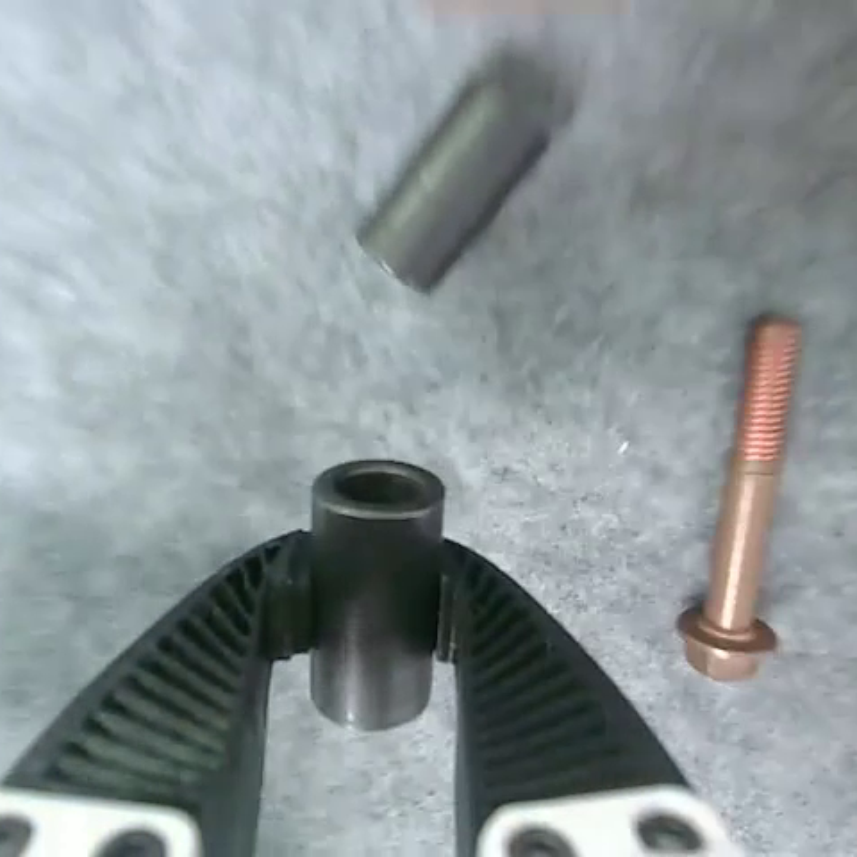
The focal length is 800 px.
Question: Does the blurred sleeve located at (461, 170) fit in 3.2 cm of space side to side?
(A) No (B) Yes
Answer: B

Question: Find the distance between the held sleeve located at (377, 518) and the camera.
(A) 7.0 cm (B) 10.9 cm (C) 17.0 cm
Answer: B

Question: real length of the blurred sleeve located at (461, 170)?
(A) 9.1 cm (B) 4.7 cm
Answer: B

